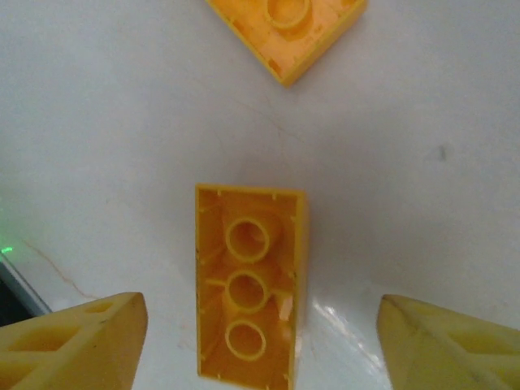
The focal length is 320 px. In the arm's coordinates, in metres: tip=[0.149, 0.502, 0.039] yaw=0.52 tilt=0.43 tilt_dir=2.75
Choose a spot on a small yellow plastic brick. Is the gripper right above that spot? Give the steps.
Small yellow plastic brick: at (252, 229)
Where the gripper would land: (263, 309)
Gap right in the picture ≈ -0.005 m
Gap up in the picture ≈ 0.023 m
Picture right, in the arm's axes = (cos(yaw), sin(yaw)) = (cos(0.52), sin(0.52)) = (0.868, 0.497)
Picture up, in the arm's axes = (-sin(yaw), cos(yaw)) = (-0.497, 0.868)
Move = gap right × picture right + gap up × picture up = -0.005 × (0.868, 0.497) + 0.023 × (-0.497, 0.868) = (-0.016, 0.017) m
New position = tip + move = (0.149, 0.502) + (-0.016, 0.017) = (0.133, 0.519) m
Distance to move = √((-0.016)² + 0.017²) = 0.023 m
Lined up (within 0.02 m)? 0.023 ≥ 0.02, so no
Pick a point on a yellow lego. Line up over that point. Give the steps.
Yellow lego: at (288, 32)
Where the gripper would land: (263, 309)
Gap right in the picture ≈ 0.004 m
Gap up in the picture ≈ 0.081 m
Picture right, in the arm's axes = (cos(yaw), sin(yaw)) = (cos(0.52), sin(0.52)) = (0.868, 0.497)
Picture up, in the arm's axes = (-sin(yaw), cos(yaw)) = (-0.497, 0.868)
Move = gap right × picture right + gap up × picture up = 0.004 × (0.868, 0.497) + 0.081 × (-0.497, 0.868) = (-0.037, 0.072) m
New position = tip + move = (0.149, 0.502) + (-0.037, 0.072) = (0.112, 0.574) m
Distance to move = √((-0.037)² + 0.072²) = 0.081 m
Already lined up (within 0.02 m)? 0.081 ≥ 0.02, so no
